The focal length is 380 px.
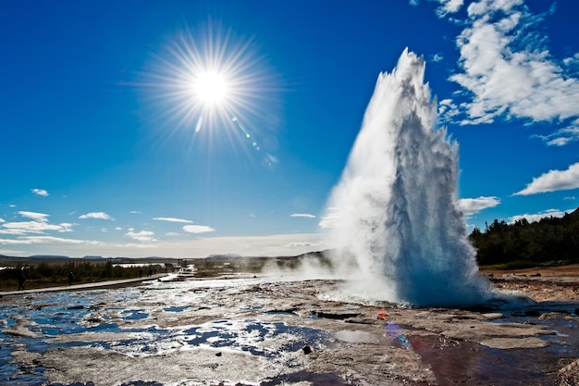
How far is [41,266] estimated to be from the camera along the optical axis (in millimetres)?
53344

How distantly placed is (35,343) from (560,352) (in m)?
17.3

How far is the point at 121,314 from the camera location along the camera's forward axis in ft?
70.3

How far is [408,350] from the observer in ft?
37.8

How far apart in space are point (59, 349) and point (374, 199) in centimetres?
2221

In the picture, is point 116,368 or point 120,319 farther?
point 120,319

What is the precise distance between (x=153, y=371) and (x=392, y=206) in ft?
64.5

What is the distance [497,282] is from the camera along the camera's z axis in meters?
36.7

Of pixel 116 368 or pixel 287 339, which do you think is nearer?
pixel 116 368

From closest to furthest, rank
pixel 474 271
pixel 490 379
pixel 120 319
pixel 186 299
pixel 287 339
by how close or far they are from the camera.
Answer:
1. pixel 490 379
2. pixel 287 339
3. pixel 120 319
4. pixel 474 271
5. pixel 186 299

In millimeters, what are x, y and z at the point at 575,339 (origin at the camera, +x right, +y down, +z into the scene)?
(9284, 4740, 12359)

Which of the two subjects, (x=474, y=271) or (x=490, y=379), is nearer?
(x=490, y=379)

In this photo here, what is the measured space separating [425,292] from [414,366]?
1450cm

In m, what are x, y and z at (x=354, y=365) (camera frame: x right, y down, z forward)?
(1.75, 4.62, 10.23)

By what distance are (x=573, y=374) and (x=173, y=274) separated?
7581cm

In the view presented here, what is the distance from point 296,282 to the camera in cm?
4734

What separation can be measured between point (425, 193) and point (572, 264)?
142 feet

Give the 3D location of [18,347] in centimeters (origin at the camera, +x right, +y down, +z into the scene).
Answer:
(-951, 541, 1334)

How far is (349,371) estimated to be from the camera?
31.8 feet

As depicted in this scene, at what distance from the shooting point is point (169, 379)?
9438 mm

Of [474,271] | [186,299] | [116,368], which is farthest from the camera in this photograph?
[186,299]

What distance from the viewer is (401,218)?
25.4m

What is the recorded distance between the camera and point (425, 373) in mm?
9258
